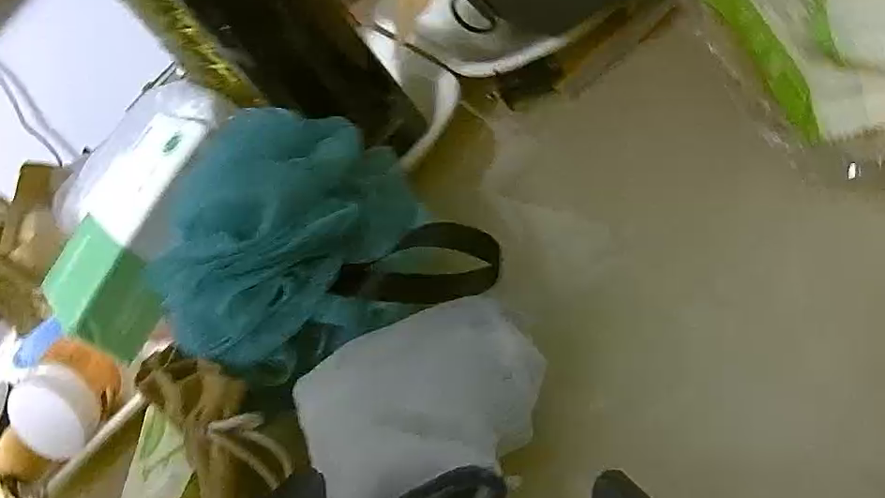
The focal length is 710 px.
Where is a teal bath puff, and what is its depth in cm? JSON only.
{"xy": [273, 236], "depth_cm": 23.8}
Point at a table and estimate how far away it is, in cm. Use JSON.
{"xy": [798, 339], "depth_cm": 18.4}
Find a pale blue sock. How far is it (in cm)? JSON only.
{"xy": [413, 415], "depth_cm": 19.0}
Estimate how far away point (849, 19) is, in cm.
18.0
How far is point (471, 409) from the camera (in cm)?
18.9
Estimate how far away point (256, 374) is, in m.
0.244
